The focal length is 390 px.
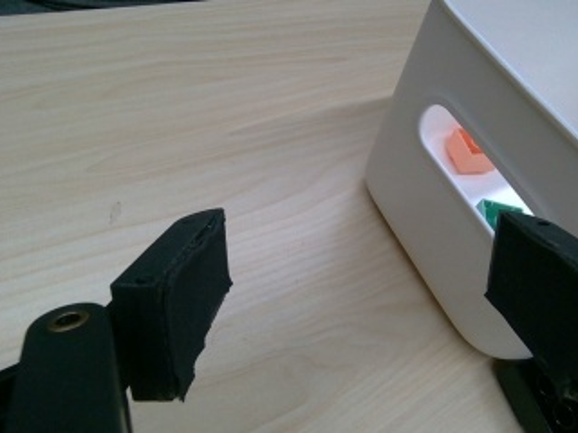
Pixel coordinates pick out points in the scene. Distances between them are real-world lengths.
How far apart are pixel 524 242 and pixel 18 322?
0.238 m

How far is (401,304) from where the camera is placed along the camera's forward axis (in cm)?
24.5

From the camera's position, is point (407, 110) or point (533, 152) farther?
point (407, 110)

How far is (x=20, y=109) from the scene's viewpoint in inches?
11.53

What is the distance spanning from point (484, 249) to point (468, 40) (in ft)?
0.315

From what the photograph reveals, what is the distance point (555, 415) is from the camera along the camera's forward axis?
0.195m

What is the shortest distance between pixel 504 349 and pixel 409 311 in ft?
0.191

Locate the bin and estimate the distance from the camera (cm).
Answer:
[432,235], 21.9 cm

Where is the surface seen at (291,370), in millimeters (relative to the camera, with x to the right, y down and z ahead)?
(2, 85, 216)

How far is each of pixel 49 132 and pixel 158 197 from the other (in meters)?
0.092

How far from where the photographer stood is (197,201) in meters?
0.268

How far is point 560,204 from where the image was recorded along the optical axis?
139 mm

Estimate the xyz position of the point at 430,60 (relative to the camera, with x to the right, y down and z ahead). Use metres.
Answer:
(0.069, -0.076, 0.183)

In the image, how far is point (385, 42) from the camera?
1.316 ft

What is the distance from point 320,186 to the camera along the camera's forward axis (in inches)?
11.32

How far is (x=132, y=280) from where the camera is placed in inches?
2.78

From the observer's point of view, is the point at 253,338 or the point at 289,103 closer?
the point at 253,338

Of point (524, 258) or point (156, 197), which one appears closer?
point (524, 258)
